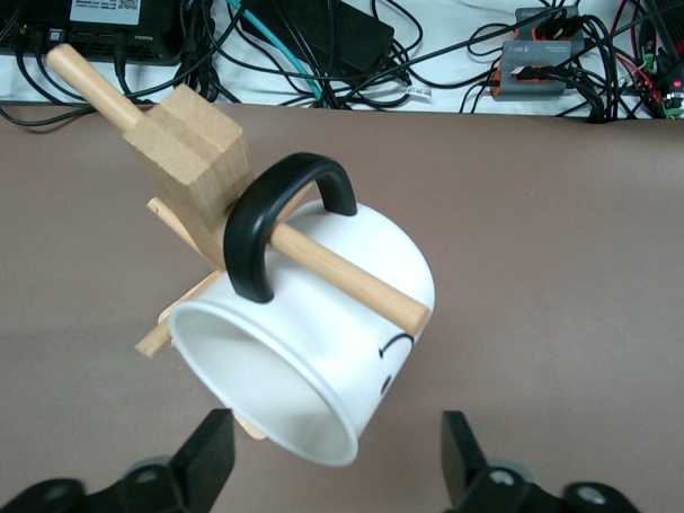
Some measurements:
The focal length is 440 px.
If you average the pixel positions of the upright block at (192, 158) and the cup at (326, 321), is the result to the left or right of the cup at (326, 321)?
A. left
B. right

A

With image rows numbered from the top starting at zero, is the row number of the cup at (326, 321) larger than that of the upright block at (192, 158)?
A. no
B. yes

B

Reading this photo left to right like a line of text, which comes first, the cup at (326, 321) or the upright block at (192, 158)?
A. the upright block
B. the cup

A

